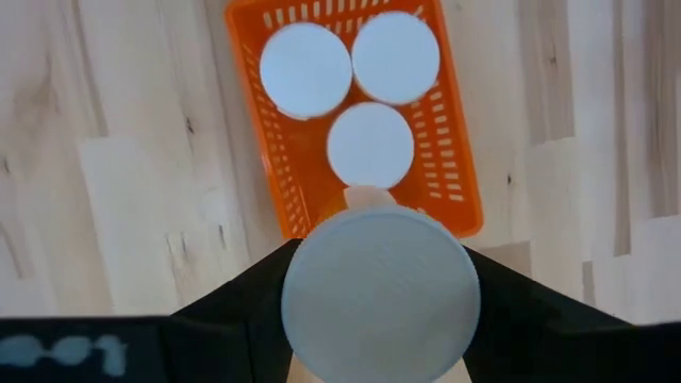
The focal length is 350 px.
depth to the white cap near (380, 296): 7.6 centimetres
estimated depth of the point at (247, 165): 23.8 centimetres
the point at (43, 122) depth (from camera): 22.0 centimetres
